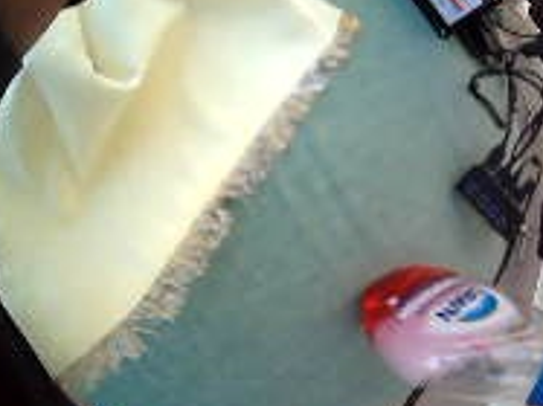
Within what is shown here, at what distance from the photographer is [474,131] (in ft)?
0.67

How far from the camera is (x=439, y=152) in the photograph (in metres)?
0.19

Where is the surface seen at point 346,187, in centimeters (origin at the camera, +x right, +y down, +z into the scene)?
(5.6, -1.1, 17.3)

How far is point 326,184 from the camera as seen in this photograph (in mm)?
171

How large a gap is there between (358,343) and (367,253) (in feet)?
0.29

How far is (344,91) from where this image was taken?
6.72 inches

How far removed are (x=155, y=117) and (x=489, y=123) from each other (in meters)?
0.38

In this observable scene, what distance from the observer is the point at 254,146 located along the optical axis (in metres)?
0.16

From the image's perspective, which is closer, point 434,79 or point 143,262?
point 143,262

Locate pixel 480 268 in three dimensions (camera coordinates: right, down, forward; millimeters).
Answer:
(245, 99, 211)

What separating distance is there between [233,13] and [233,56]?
1.49 inches

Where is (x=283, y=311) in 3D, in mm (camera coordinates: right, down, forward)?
(5, 82, 171)

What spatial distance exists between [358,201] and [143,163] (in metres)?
0.16

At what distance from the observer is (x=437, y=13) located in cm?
17.2

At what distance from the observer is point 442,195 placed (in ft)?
0.64

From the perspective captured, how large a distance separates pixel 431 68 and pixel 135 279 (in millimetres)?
337

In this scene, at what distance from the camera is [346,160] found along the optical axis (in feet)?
0.57

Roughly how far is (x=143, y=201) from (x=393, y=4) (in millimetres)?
315

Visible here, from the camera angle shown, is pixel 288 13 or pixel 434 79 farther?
pixel 434 79

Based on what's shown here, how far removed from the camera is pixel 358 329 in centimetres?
18.4
